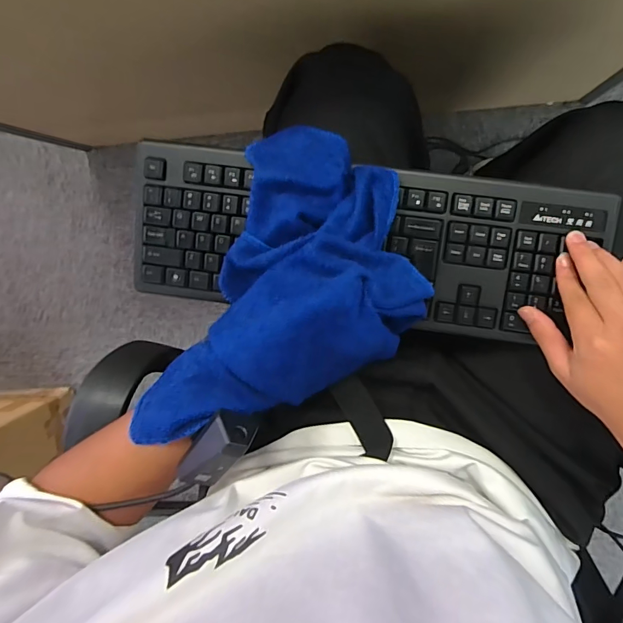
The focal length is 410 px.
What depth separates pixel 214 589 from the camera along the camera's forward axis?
256 millimetres

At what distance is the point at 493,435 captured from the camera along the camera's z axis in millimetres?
413

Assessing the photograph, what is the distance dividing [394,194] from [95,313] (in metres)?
0.985

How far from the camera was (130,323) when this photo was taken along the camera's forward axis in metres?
1.092

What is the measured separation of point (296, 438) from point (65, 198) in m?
0.947

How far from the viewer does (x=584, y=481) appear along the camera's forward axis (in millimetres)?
406

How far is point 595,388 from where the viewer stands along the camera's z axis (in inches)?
12.35

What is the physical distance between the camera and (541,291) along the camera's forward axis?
0.352 metres

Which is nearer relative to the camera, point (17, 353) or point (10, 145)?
point (10, 145)

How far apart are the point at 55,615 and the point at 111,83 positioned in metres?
1.223

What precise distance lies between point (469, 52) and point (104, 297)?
1.039 meters

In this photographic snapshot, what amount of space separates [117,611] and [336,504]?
143 millimetres

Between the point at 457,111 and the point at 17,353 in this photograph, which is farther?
the point at 17,353

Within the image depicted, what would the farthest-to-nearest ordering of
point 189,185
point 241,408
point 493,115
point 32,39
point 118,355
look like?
point 32,39, point 493,115, point 118,355, point 189,185, point 241,408

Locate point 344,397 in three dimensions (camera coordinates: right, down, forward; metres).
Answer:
(0.035, 0.081, 0.409)

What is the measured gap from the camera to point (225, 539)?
26.2cm

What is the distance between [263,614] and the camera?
0.241 metres

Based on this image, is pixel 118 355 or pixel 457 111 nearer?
pixel 118 355

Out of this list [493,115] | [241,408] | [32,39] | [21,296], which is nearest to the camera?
[241,408]

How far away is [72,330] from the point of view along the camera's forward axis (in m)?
1.156

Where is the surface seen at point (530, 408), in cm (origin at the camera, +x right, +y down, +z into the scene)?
(22.6, 9.8, 40.5)

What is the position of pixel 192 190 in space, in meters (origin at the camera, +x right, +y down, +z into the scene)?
(-0.110, -0.117, 0.398)

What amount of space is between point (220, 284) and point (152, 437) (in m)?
0.141
